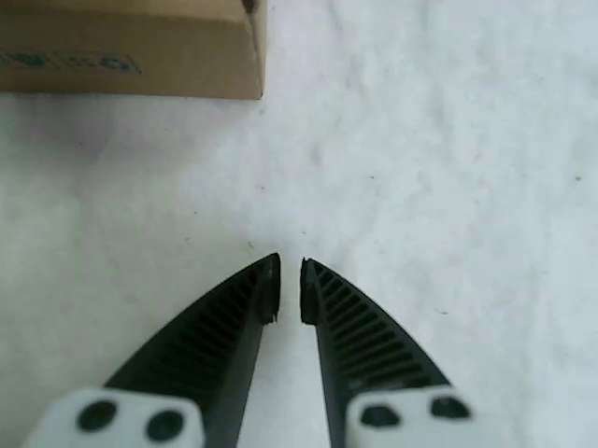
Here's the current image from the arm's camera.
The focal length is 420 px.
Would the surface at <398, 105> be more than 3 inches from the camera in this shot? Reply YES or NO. YES
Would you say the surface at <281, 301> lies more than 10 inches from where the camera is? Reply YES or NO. NO
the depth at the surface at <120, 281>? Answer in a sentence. Along the camera's viewing axis, the surface at <120, 281> is 5.9 inches out.
